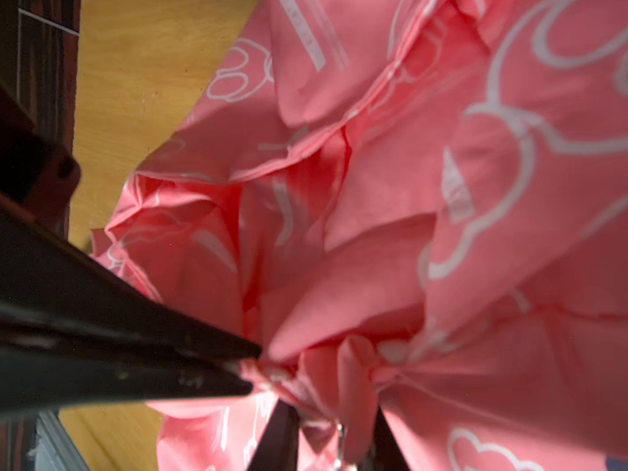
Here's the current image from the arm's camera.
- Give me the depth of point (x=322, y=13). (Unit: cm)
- 10.2 cm
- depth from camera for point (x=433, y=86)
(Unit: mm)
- 91 mm
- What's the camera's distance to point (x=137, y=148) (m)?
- 0.309 m
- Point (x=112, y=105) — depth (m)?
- 0.333 m
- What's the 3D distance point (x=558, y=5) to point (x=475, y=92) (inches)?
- 1.0 in
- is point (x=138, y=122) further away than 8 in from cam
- yes
